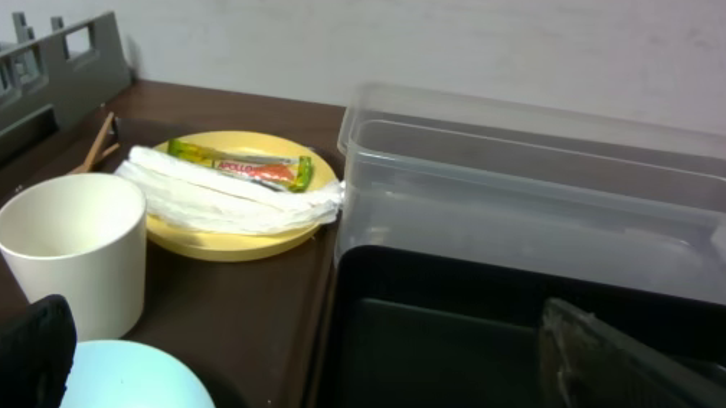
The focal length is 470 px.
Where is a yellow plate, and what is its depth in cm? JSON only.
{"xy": [198, 244], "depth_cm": 35.9}
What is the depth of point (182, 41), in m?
0.61
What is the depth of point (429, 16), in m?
0.55
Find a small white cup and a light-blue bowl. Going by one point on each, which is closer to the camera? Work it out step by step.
Small white cup: at (69, 227), depth ≈ 28.7 cm
Light-blue bowl: at (131, 381), depth ≈ 23.0 cm
Comparison: 23.0 < 28.7
Closer: light-blue bowl
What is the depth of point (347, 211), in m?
0.36
